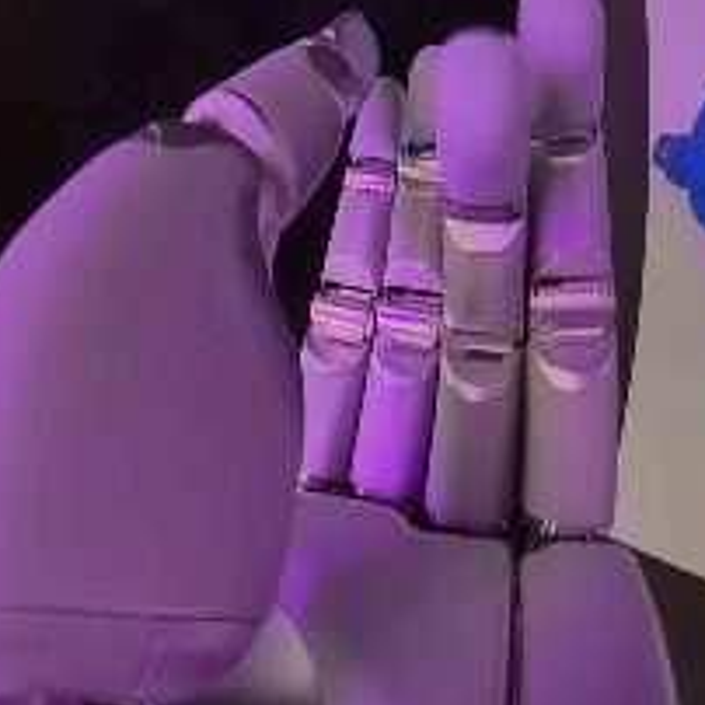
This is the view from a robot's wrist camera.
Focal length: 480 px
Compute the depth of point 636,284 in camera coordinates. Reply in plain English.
The range from the camera to point 636,284 is 262 millimetres.
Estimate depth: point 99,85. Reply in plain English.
Seen from the camera, point 99,85 lies at a depth of 661 millimetres.
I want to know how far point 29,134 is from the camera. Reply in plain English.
The range from the camera to point 29,134 is 651 millimetres.
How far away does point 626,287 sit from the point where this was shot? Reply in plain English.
Looking through the camera, point 626,287 is about 273 millimetres away.
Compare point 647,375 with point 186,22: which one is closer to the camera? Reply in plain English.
Between point 647,375 and point 186,22, the lens is nearest to point 647,375.
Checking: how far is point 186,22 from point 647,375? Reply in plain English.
The direct distance between point 186,22 and point 647,375 works out to 755 millimetres.
